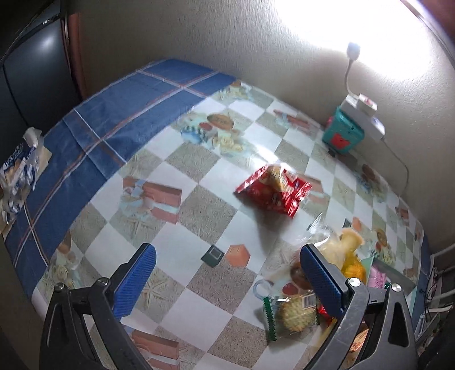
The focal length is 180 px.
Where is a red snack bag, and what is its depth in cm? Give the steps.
Location: (273, 186)
Edges: (263, 207), (285, 168)
Size in pixels = √((285 - 263)² + (207 - 168)²) = 45 px
True size ≈ 6.2 cm
Depth = focal length × true size / size in pixels = 180 × 6.2 / 45 = 24.8 cm
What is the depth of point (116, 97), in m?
0.307
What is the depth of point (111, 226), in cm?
19.3
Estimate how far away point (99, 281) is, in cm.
6.1
